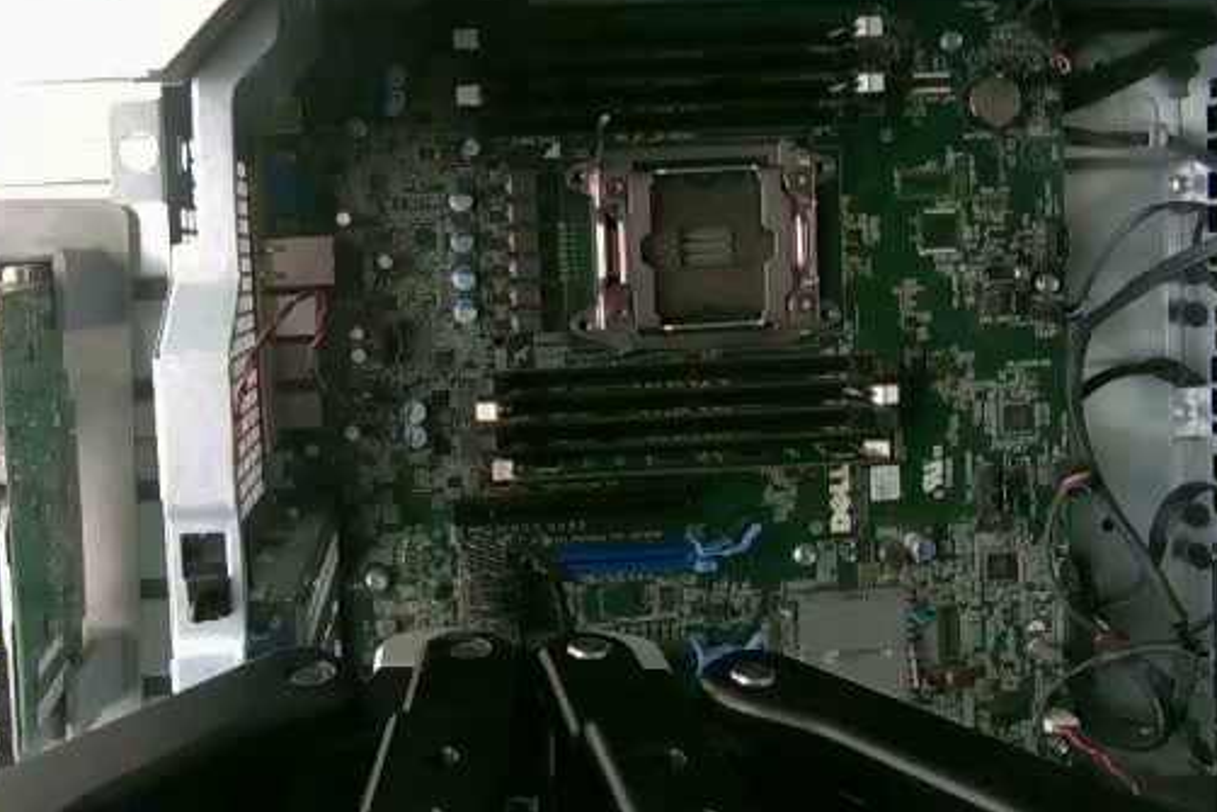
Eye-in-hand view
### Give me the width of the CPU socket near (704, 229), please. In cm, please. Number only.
8.4

